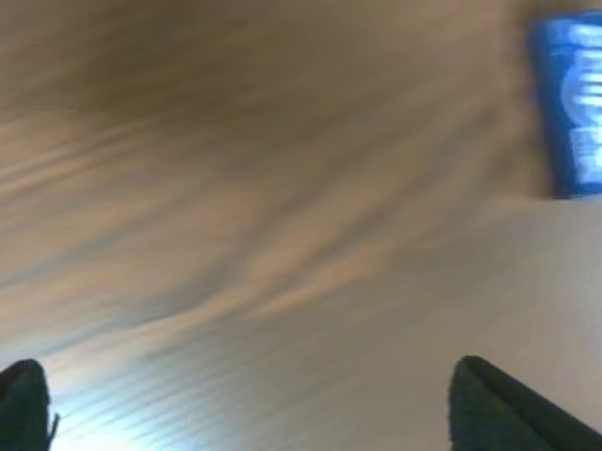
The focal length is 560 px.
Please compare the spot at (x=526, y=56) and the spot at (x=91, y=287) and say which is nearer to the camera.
The spot at (x=91, y=287)
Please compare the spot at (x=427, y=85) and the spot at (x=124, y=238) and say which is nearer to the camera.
The spot at (x=124, y=238)
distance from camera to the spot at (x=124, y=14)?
21.0cm
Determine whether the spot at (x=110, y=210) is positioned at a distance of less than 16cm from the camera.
No
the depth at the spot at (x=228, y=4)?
22.2cm
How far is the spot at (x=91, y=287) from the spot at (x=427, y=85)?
16.2cm
